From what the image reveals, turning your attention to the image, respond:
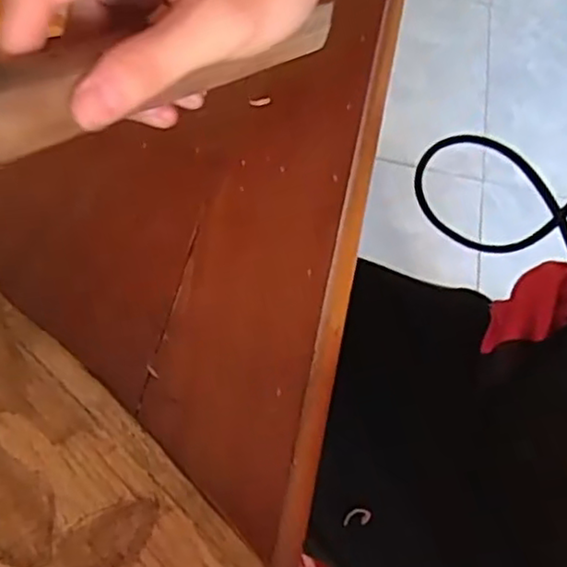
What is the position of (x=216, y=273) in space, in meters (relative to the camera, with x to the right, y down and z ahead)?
(-0.033, -0.004, 0.300)

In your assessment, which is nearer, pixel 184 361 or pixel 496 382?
pixel 184 361

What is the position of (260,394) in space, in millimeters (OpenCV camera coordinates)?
(-11, 47, 276)

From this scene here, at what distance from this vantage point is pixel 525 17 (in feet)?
4.77

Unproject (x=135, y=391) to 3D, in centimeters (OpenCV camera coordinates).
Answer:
(-6.3, 4.6, 26.5)

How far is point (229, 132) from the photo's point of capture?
13.48 inches

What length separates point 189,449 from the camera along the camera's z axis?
0.26 m

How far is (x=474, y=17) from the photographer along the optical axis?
1.41 m

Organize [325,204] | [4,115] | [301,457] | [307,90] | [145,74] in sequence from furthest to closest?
[307,90]
[325,204]
[301,457]
[145,74]
[4,115]

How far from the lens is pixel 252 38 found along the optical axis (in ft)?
0.78

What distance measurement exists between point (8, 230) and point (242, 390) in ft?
0.42

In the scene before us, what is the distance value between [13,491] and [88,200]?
0.15 metres

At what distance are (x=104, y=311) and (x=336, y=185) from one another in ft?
0.44

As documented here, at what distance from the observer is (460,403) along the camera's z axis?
386 mm

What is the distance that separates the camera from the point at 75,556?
19.5 cm

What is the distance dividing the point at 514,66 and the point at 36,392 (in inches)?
57.56

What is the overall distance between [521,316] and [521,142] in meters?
1.08

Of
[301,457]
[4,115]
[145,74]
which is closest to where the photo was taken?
[4,115]

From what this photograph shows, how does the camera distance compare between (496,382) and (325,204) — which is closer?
(325,204)

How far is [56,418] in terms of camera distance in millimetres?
214

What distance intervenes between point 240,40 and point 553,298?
269 millimetres

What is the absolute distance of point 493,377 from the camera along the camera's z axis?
1.283 feet
